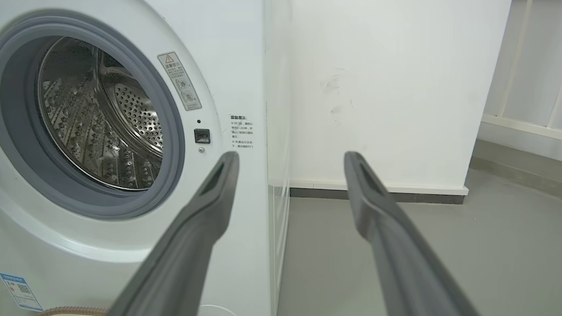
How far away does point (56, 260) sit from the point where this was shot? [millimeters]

525

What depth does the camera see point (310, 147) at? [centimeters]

103.2

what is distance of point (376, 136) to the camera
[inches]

38.6

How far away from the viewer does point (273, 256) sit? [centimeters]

51.4

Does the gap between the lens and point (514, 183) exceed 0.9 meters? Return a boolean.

True

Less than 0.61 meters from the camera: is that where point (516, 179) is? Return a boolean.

False

